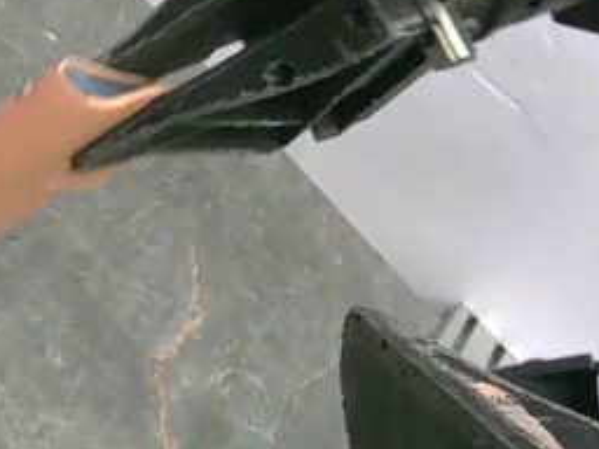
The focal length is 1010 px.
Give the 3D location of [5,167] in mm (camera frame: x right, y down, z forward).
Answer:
(-102, -20, 342)

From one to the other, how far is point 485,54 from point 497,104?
0.037 meters

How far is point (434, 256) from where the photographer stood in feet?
2.724

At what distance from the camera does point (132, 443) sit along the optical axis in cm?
49.0

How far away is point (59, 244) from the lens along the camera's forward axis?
540 millimetres

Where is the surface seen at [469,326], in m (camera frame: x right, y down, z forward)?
(0.123, 0.078, 0.827)

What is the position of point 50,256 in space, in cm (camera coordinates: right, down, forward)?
(-13.3, 1.7, 52.8)

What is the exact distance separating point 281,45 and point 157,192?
1.094 feet

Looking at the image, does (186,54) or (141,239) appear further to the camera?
(141,239)

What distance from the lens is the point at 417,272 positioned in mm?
819

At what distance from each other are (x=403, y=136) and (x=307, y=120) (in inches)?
17.98

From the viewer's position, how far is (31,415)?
0.453 metres

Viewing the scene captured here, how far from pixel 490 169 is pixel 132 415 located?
1.290 feet

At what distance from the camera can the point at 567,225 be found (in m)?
0.795

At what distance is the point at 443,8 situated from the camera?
305 millimetres

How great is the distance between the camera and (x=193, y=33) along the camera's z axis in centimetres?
33.3

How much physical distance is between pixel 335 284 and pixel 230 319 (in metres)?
0.129

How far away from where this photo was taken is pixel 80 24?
701 millimetres

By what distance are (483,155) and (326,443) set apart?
286mm
